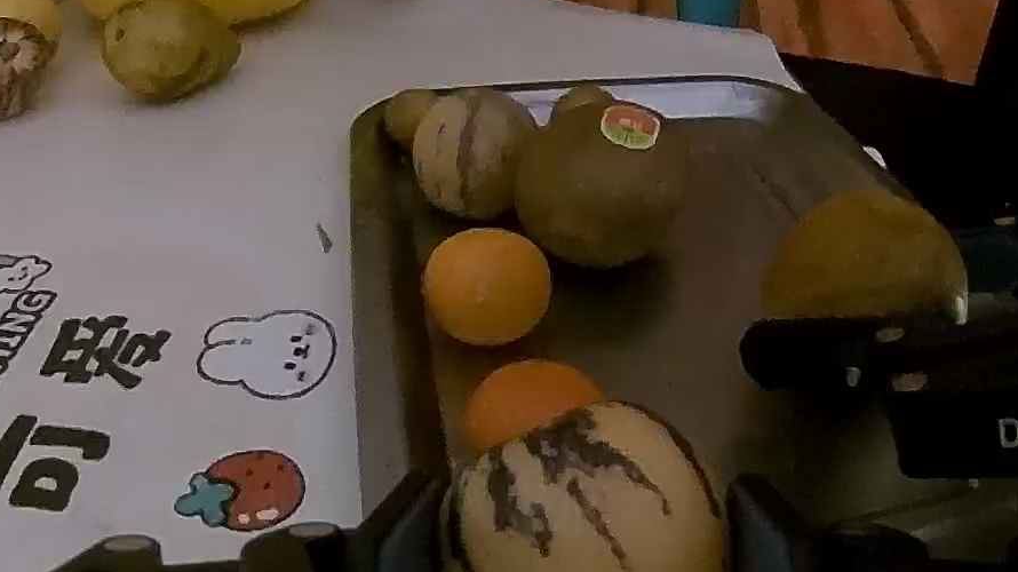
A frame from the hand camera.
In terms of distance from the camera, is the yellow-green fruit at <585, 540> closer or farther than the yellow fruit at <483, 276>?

Closer

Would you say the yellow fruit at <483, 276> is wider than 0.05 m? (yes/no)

No

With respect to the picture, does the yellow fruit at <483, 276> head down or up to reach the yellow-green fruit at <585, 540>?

Down

